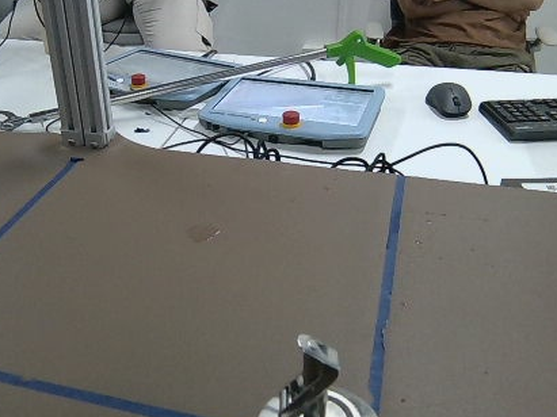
The range from the camera to the spot at pixel <366, 271> is 0.60m.
Out of the spot at pixel <473, 104> and the spot at pixel <424, 30>, the one further from the camera is the spot at pixel <424, 30>.
The depth at the spot at pixel <137, 83> is 1.17m.
From where the picture was taken, the spot at pixel <340, 313> is about 0.55m away.
Comparing how far the spot at pixel <258, 113> and the spot at pixel <179, 320> are from the camera, the nearer is the spot at pixel <179, 320>.
The straight-line distance between the spot at pixel <424, 30> and the spot at pixel <340, 313> is 1.61m.
